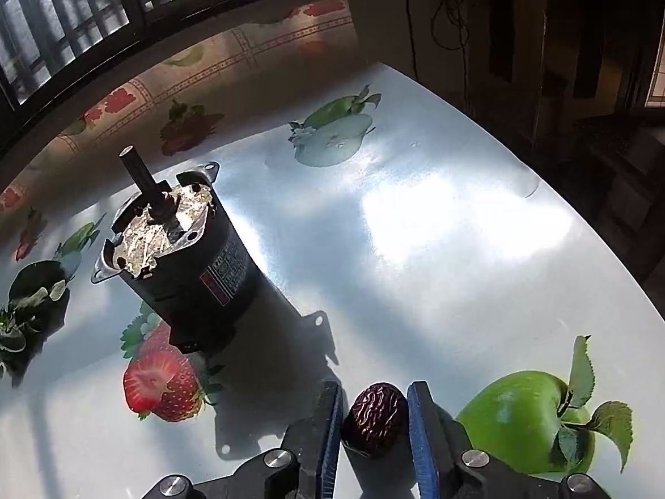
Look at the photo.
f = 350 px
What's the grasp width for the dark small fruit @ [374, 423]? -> 1.9 centimeters
